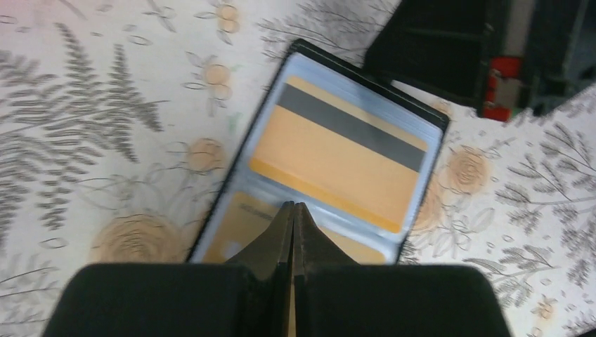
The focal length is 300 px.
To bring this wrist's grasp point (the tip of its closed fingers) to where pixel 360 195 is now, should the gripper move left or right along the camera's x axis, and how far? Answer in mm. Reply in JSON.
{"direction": "right", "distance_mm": 34}

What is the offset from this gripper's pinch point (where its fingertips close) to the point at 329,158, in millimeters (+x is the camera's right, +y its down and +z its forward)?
(18, -26, 8)

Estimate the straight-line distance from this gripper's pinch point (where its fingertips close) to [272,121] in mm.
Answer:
47

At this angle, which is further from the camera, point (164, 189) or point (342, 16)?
point (342, 16)

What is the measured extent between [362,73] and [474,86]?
0.07 meters

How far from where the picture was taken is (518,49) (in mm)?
85

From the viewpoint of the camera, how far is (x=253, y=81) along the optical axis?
16.4cm

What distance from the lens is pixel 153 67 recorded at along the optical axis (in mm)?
154

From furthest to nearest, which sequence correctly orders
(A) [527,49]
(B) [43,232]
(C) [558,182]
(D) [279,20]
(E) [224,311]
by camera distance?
(C) [558,182] > (D) [279,20] > (B) [43,232] > (A) [527,49] > (E) [224,311]

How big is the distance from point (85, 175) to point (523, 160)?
251 millimetres

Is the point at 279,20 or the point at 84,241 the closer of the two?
the point at 84,241

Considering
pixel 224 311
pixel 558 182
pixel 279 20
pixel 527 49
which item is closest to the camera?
pixel 224 311

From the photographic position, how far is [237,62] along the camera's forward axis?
0.535 feet

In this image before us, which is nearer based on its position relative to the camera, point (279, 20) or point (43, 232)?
point (43, 232)

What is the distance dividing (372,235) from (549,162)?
13.6 cm

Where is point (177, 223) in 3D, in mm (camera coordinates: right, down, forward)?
(-60, 25, 147)

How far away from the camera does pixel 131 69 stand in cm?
15.2

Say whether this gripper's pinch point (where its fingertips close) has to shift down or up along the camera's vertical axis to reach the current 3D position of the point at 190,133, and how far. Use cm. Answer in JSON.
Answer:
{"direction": "up", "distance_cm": 3.8}

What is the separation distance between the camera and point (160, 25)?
6.18 inches

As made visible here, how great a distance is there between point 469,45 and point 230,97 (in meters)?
0.11

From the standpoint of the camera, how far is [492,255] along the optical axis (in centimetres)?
18.0

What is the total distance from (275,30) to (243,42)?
0.02 metres

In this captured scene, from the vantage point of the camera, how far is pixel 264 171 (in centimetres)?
15.8

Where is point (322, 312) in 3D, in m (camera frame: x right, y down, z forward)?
(0.003, 0.015, 0.032)

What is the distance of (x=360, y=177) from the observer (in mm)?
159

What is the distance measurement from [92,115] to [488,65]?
168mm

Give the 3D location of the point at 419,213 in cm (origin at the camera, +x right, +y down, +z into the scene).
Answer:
(6.9, 2.4, 17.3)
